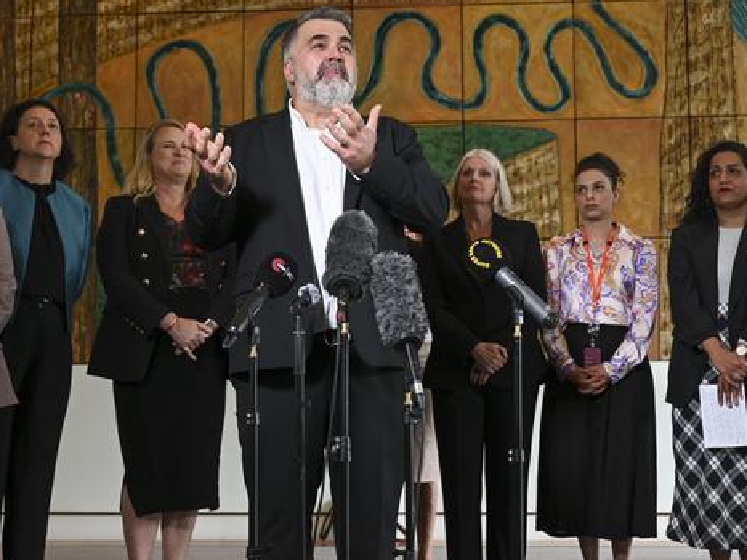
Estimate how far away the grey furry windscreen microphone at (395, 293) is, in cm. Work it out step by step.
Opposite edges: (385, 251), (406, 343)
Actual span across the line of sight ≈ 20.0 cm
Span in pixels = √((406 − 385)² + (343 − 251)²) = 94 px
Focal length ≈ 1390 px
Depth = focal length × actual span ÷ span in pixels = 1390 × 20.0 ÷ 94 = 295.7 cm
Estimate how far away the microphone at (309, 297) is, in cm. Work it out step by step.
Opposite edges: (292, 299), (323, 299)
Actual span across the line of sight ≈ 6.7 cm
Span in pixels = 323 − 292 = 31 px
Depth = focal length × actual span ÷ span in pixels = 1390 × 6.7 ÷ 31 = 300.4 cm
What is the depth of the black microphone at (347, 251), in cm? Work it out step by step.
Opposite edges: (361, 210), (338, 300)
Actual span across the line of sight ≈ 19.9 cm
Span in pixels = √((361 − 338)² + (300 − 210)²) = 93 px
Depth = focal length × actual span ÷ span in pixels = 1390 × 19.9 ÷ 93 = 297.4 cm
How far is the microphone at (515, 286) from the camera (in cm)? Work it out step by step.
Opposite edges: (472, 241), (555, 325)
Actual span across the line of sight ≈ 27.5 cm
Span in pixels = √((555 − 472)² + (325 − 241)²) = 118 px
Depth = focal length × actual span ÷ span in pixels = 1390 × 27.5 ÷ 118 = 323.9 cm
